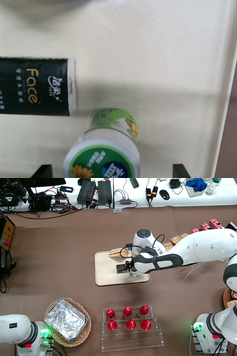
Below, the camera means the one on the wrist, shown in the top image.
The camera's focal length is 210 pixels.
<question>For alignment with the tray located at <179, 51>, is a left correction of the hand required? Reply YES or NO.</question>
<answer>NO</answer>
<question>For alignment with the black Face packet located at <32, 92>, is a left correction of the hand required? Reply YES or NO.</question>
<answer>YES</answer>
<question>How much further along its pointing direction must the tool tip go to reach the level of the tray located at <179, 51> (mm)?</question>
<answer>60</answer>
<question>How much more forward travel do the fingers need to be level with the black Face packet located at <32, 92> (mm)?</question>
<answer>42</answer>
